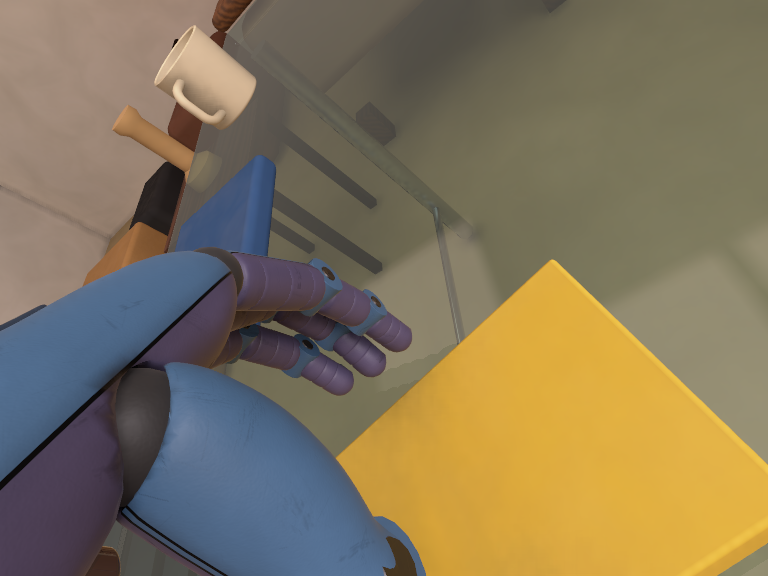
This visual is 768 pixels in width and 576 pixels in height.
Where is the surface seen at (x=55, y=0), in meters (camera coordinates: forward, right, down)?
(2.963, -1.922, -1.682)

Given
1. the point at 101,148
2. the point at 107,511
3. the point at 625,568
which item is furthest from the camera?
the point at 101,148

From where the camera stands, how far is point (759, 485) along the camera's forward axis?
129mm

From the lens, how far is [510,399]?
188 millimetres

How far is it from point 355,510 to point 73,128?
4.317 meters

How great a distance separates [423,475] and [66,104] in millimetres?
4152

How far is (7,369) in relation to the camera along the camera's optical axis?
70 millimetres

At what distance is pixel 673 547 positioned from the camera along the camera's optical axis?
0.444 feet

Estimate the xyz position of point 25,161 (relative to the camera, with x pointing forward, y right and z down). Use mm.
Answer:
(3795, -2686, -948)

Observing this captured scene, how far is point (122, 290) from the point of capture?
0.315 ft

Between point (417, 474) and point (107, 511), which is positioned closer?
point (107, 511)

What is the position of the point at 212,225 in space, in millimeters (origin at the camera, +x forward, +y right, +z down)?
(474, -160, -58)

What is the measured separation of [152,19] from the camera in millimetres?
3081

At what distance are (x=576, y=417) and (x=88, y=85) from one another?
4.043 m

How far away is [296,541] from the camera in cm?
8.4

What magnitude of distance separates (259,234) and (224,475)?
1.170 ft

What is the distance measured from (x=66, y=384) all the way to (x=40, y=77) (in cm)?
415.4

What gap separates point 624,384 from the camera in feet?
0.533

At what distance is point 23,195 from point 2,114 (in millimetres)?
753

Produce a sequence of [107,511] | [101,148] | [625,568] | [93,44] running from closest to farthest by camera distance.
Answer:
1. [107,511]
2. [625,568]
3. [93,44]
4. [101,148]

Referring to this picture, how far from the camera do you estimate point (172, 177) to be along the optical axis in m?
3.005

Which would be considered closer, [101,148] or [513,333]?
[513,333]

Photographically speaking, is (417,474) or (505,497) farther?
(417,474)
